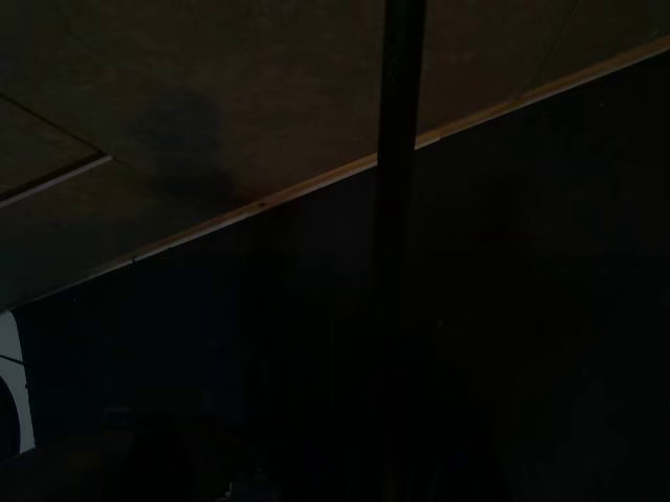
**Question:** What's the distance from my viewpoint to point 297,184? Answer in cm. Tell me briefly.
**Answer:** About 61.0cm.

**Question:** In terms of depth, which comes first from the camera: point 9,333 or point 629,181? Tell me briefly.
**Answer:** Looks like point 629,181.

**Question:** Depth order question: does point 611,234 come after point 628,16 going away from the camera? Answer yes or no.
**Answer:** Yes.

